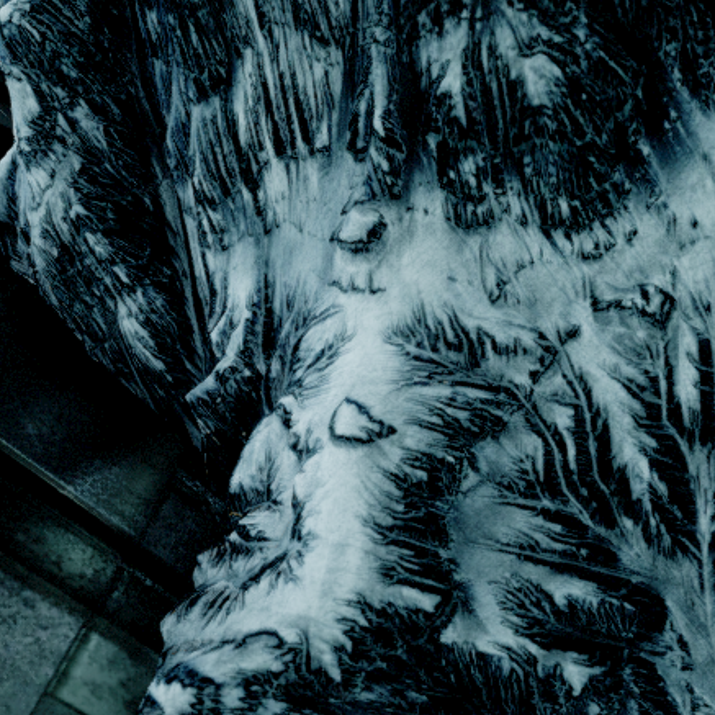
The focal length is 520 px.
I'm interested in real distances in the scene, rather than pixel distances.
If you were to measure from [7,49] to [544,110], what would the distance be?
4.29 ft

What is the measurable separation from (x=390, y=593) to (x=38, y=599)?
0.50 meters

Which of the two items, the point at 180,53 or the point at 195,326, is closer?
the point at 180,53

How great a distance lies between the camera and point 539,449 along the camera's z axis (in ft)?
2.74

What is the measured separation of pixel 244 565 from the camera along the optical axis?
38.4 inches

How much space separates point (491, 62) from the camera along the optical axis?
799 mm

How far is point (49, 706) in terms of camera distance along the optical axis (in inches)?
24.7

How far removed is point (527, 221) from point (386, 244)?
25 centimetres

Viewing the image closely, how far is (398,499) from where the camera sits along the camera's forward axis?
0.79m

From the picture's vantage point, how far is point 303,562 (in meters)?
0.80

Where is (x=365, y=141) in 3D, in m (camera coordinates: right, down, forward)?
(0.02, -0.38, 0.97)

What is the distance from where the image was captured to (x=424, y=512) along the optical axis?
31.0 inches

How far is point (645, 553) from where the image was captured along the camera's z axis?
804mm

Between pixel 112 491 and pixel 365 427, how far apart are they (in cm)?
61

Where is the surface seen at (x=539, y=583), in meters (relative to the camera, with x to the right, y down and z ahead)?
(0.28, 0.35, 0.77)

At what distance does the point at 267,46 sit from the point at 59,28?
65cm

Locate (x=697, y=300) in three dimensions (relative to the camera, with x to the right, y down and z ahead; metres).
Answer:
(0.54, -0.09, 0.81)

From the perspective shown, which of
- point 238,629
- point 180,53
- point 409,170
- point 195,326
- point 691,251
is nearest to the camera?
point 238,629

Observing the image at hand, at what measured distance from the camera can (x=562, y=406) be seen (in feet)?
2.77

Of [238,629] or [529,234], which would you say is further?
[529,234]

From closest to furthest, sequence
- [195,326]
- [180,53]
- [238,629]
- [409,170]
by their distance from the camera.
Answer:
[238,629]
[409,170]
[180,53]
[195,326]

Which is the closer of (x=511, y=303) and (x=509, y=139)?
(x=509, y=139)

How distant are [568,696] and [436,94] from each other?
0.94 meters
